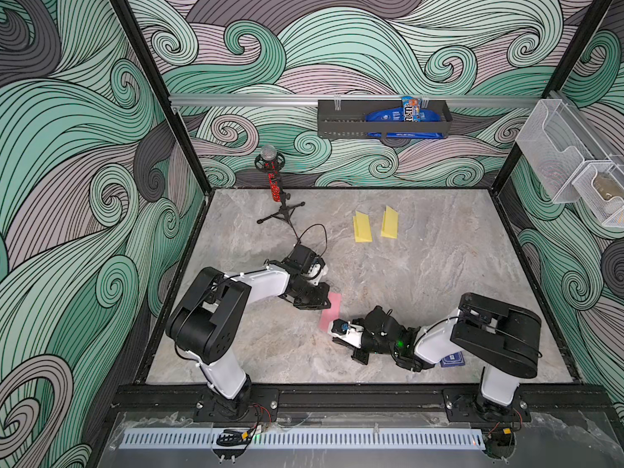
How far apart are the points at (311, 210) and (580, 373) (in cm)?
95.5
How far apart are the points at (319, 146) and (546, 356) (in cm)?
95.4
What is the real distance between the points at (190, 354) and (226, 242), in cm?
59.6
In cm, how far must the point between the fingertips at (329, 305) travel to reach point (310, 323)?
7.5
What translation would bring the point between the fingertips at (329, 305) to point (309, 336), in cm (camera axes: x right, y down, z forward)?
-5.5, 7.3, -5.4
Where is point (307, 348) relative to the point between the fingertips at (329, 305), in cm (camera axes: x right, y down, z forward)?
-5.8, 9.9, -7.1
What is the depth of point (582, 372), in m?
0.840
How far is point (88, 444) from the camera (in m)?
0.684
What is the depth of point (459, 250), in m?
1.047
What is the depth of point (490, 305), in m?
0.516
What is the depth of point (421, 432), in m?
0.713
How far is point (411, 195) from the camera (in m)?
1.214
